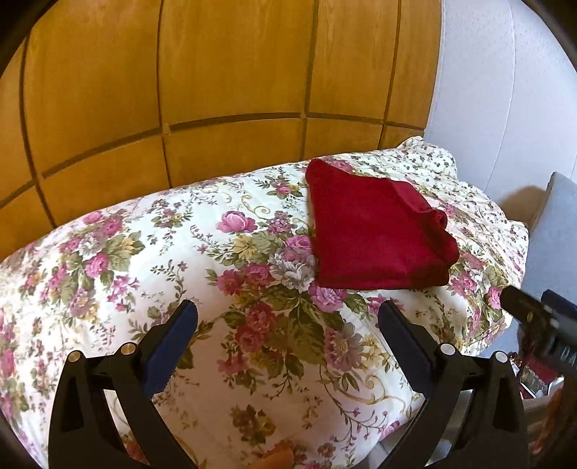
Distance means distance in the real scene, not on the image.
Input: Give an estimate of the distance between the spot at pixel (329, 88) and the spot at pixel (447, 315).
Output: Roughly 0.650 meters.
Input: What's the camera's distance to the spot at pixel (447, 315)?
Output: It's 0.253 meters away.
Input: Find the depth of the spot at pixel (199, 409).
Output: It's 0.153 meters away.
